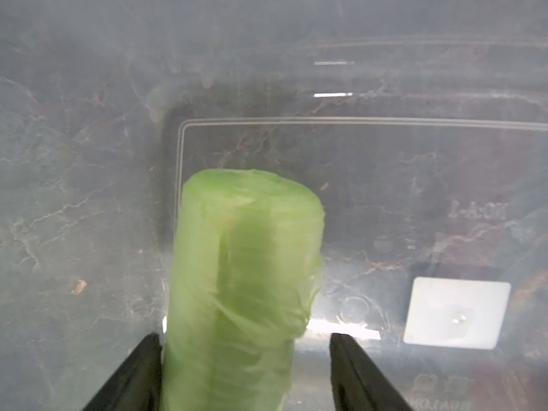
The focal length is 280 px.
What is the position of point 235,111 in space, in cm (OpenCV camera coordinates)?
(-1.6, -3.5, 10.8)

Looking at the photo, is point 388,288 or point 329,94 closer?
point 329,94

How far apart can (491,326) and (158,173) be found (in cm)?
16.2

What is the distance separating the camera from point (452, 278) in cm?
13.3

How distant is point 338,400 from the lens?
0.269 feet

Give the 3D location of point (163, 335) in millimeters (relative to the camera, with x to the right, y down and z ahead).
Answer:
(-54, 58, 129)

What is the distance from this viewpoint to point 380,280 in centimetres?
13.1

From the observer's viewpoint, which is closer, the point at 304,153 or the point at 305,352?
the point at 304,153

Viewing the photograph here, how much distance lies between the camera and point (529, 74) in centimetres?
11.4

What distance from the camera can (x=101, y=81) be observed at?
101 mm

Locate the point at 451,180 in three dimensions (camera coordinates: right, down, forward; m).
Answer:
(0.071, -0.010, 0.122)

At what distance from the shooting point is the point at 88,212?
0.368ft

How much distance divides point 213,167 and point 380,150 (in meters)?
0.068

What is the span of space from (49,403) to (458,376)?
206mm

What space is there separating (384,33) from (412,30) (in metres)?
0.010

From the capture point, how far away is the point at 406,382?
0.145 metres

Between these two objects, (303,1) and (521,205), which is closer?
(303,1)

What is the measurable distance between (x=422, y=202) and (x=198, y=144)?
0.096m

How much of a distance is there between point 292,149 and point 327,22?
0.045 meters

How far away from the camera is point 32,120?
0.332ft

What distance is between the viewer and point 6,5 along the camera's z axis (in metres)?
0.091
